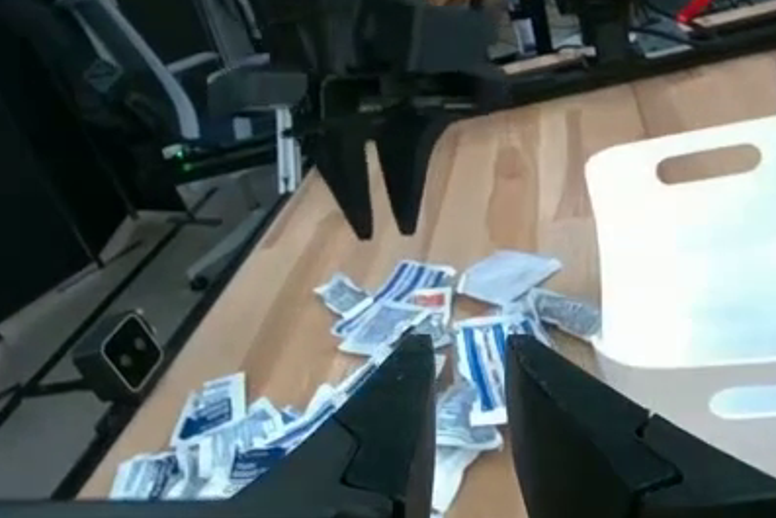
Prompt: State which side of the image the white packet at (511,272) should be moved toward to align with the gripper.
Response: left

Prompt: On which side of the blue-striped packet at (415,274) does the gripper appear in the picture, right or left?
Response: right

